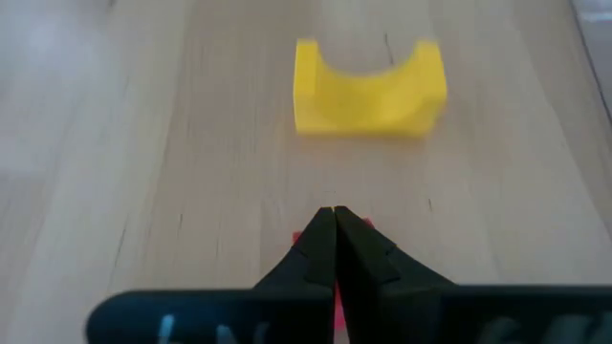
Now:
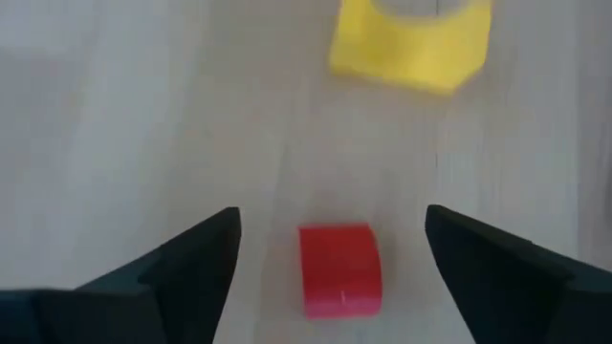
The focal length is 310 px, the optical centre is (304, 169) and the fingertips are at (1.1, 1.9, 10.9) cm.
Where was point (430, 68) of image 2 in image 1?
[395, 113]
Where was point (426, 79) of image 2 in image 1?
[394, 124]
